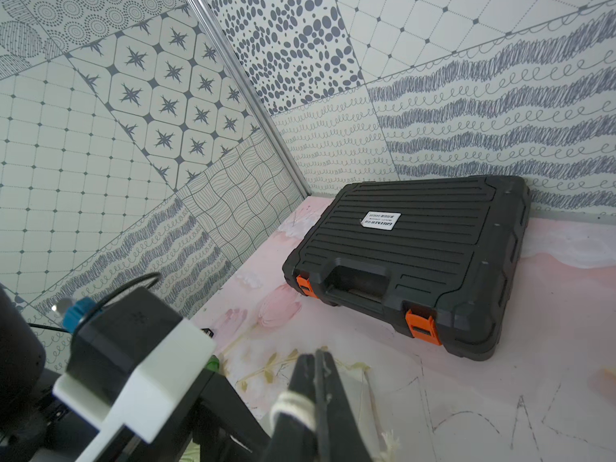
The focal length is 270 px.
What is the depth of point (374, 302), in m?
0.410
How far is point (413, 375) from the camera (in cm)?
35.8
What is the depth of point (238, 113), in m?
0.805
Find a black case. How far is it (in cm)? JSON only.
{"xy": [427, 275], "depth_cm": 36.6}
